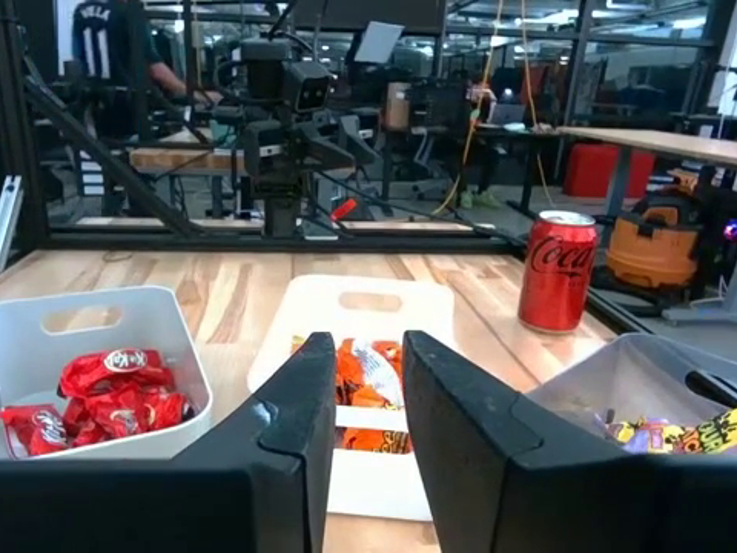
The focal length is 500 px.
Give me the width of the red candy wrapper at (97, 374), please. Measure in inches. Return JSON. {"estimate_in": 1.2}
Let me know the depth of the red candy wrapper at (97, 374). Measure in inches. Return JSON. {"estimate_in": 13.6}
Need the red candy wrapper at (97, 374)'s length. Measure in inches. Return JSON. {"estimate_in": 2.8}
